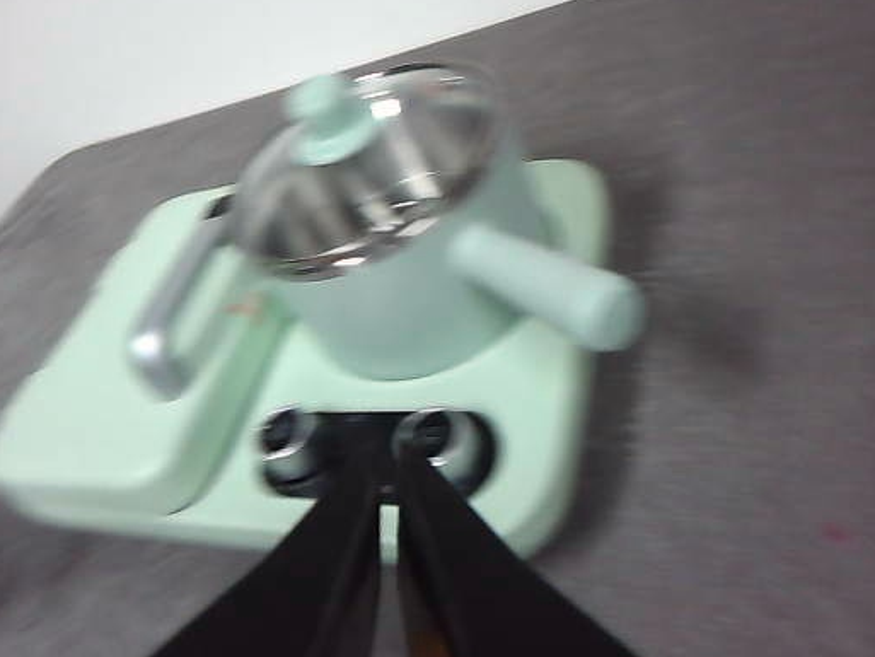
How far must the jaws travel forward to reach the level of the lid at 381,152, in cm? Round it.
29 cm
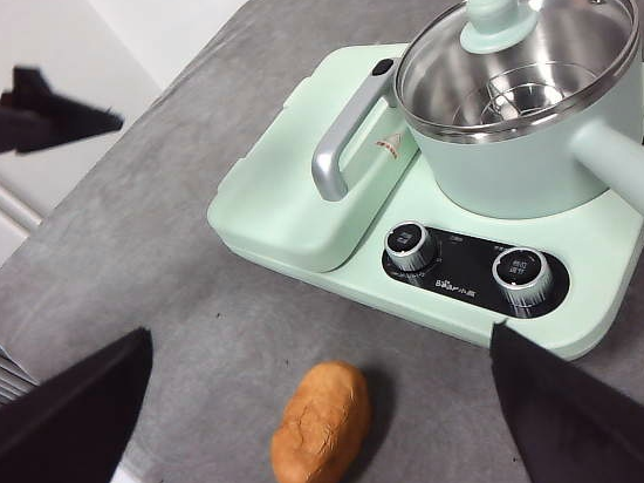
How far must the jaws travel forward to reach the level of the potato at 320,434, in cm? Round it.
17 cm
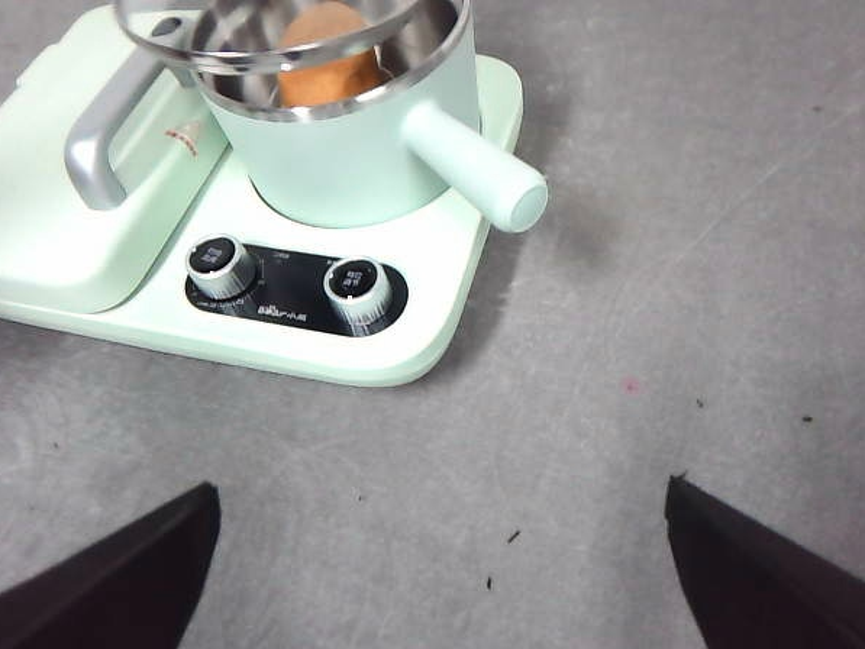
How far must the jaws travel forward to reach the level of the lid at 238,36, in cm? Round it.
30 cm
